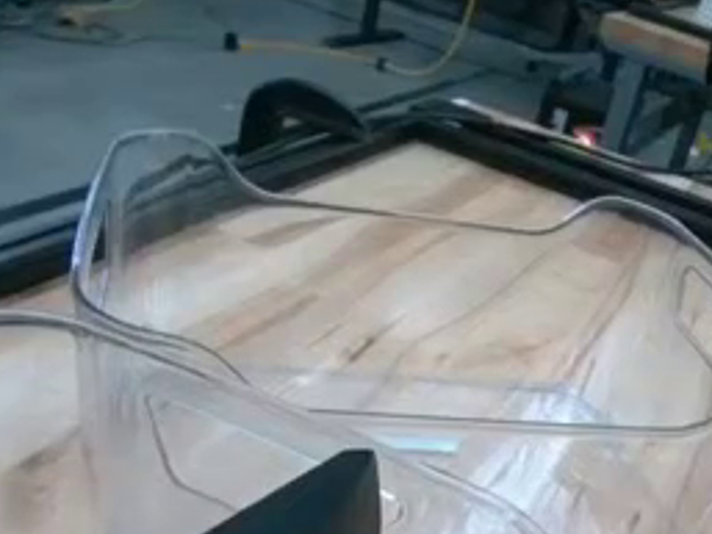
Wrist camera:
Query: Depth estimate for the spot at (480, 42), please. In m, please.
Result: 3.754
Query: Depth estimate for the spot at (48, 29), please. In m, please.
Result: 3.873
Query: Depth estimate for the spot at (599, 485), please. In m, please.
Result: 0.392
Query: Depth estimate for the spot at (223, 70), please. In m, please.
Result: 3.805
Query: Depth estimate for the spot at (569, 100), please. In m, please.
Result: 2.696
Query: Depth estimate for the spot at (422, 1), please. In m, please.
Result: 3.937
